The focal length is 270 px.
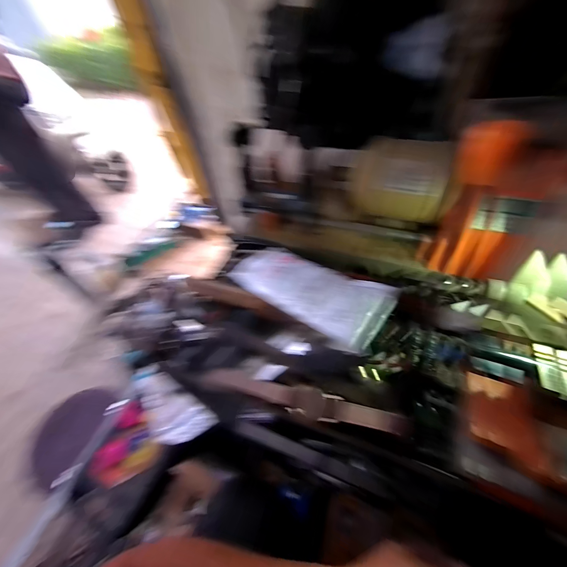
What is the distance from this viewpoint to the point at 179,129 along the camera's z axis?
3.712 feet

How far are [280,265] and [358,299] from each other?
4.46 inches

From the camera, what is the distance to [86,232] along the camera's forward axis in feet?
6.04

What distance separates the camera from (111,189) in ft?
7.26

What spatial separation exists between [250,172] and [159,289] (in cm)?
105.9

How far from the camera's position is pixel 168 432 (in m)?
0.55

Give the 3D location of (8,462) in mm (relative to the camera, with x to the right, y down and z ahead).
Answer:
(-1118, 729, 1084)

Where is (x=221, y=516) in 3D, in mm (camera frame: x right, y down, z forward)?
(-124, 462, 529)

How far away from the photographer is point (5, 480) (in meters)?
1.04

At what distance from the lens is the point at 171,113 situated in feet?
3.60

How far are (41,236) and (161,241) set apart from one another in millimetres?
654

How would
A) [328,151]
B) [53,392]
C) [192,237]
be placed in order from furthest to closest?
[192,237]
[53,392]
[328,151]

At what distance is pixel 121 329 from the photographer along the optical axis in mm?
1283

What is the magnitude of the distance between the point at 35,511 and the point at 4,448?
1.374 ft

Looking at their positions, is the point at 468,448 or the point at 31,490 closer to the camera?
the point at 468,448

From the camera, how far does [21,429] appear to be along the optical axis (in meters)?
1.13

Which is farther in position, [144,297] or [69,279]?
[69,279]

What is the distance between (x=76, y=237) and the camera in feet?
5.82

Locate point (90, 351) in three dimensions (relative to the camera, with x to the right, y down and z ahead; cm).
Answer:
(-96.6, 34.2, 133.1)

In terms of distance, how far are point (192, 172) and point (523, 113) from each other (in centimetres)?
125.8

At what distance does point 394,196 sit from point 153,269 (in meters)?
1.67

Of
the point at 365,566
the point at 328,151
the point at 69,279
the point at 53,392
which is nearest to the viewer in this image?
the point at 365,566

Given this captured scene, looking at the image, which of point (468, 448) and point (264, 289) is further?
point (264, 289)
